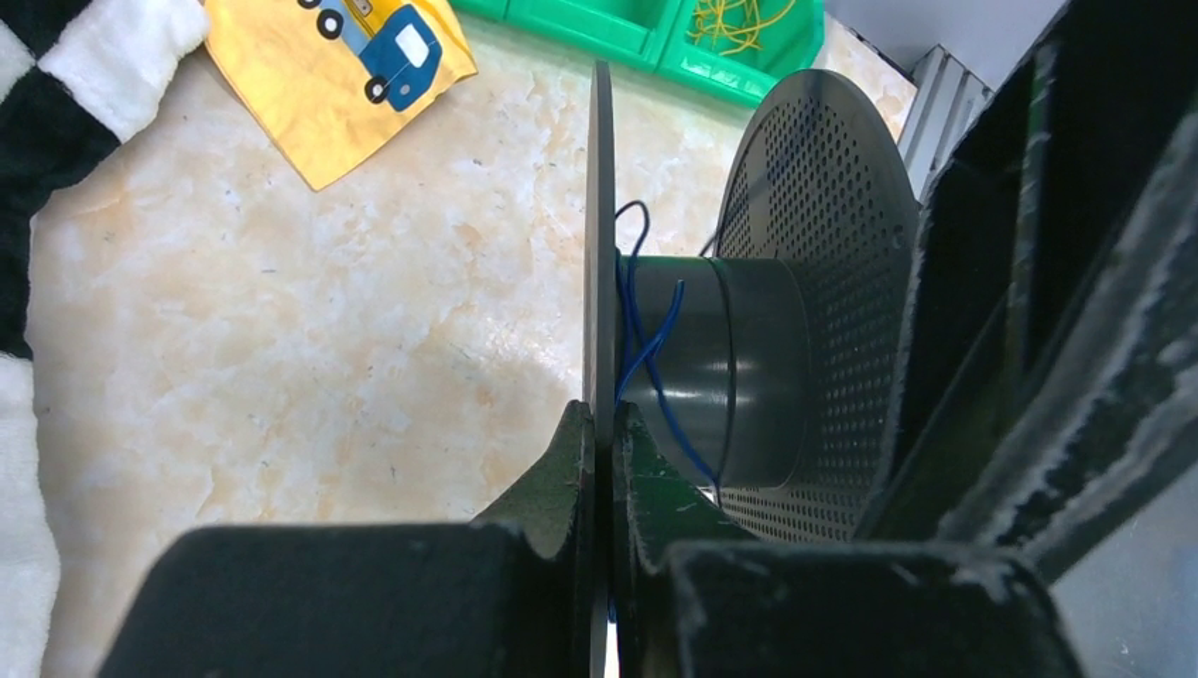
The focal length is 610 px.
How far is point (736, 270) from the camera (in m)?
0.19
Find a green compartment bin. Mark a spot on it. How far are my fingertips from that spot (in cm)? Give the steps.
Where the fingertips would meet: pixel (608, 418), depth ~ 14.9 cm
Green compartment bin: pixel (738, 76), depth ~ 49.5 cm
Forward = object depth - fingertip depth = 49.5 - 14.9 = 34.6 cm
Right of the fingertips ~ 10.5 cm
Down from the fingertips ~ -23.3 cm
Total distance = sqrt(forward**2 + right**2 + down**2) = sqrt(34.6**2 + 10.5**2 + (-23.3)**2) = 43.0 cm
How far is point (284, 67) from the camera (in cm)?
39.4
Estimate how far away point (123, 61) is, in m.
0.32
